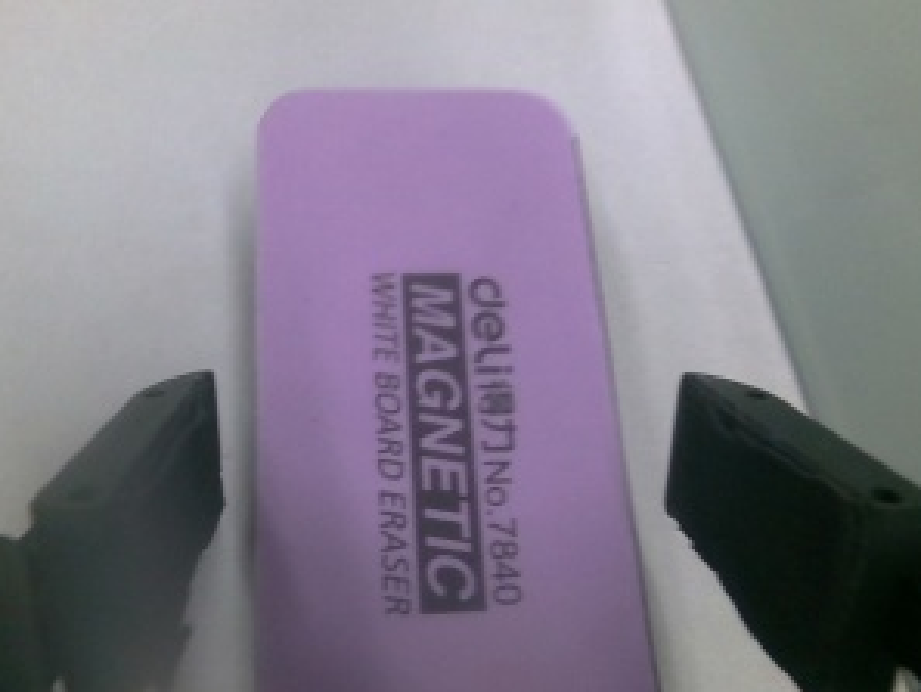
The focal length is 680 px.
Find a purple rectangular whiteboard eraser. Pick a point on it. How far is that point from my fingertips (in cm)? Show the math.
Where the fingertips would meet: at (436, 411), depth ≈ 11.2 cm
Purple rectangular whiteboard eraser: at (454, 628), depth ≈ 8.3 cm
Ahead = object depth - fingertip depth = 8.3 - 11.2 = -2.9 cm
Right of the fingertips ≈ 0.0 cm
Down from the fingertips ≈ 2.5 cm
Distance = sqrt(ahead^2 + right^2 + down^2) = sqrt((-2.9)^2 + 0.0^2 + 2.5^2) = 3.8 cm
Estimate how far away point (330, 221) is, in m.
0.099
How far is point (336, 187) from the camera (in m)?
0.101
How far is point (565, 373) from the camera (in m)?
0.094
